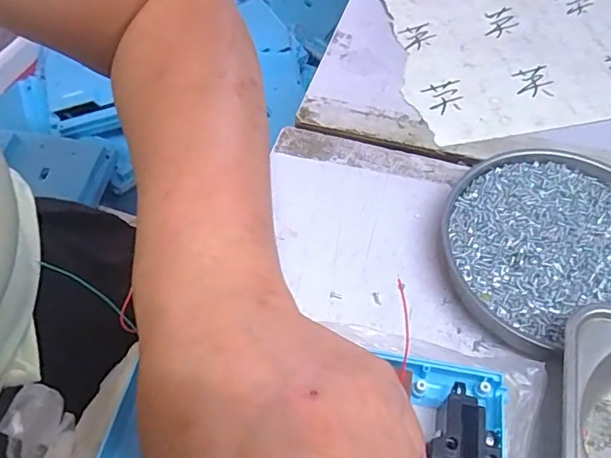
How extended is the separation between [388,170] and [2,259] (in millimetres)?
230

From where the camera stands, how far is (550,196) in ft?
1.037

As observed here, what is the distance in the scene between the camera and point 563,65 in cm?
39.4

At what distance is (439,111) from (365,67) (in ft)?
0.244

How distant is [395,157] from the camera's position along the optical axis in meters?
0.359

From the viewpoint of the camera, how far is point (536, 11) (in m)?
0.422

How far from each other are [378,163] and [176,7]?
160 mm

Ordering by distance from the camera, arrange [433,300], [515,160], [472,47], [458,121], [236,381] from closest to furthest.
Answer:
[236,381] → [433,300] → [515,160] → [458,121] → [472,47]

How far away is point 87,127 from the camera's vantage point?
27.82 inches

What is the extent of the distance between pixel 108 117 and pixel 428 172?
504mm

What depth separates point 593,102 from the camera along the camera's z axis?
37.0 cm

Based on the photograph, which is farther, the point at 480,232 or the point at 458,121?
the point at 458,121

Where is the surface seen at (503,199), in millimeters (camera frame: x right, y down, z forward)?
(125, -19, 313)

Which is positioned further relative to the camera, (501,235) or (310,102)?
(310,102)

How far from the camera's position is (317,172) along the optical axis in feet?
1.166

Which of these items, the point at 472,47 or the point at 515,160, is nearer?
the point at 515,160

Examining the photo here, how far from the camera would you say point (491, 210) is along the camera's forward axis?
0.309 metres

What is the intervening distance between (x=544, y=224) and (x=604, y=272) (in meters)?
0.044

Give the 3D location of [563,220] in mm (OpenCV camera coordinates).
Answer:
(161, -5, 309)

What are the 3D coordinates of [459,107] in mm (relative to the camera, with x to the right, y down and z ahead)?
(115, -91, 374)

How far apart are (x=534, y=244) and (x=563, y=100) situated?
13.9 cm

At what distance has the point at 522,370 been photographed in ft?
0.757

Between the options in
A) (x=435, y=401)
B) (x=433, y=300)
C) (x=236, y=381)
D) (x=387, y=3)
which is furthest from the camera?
(x=387, y=3)
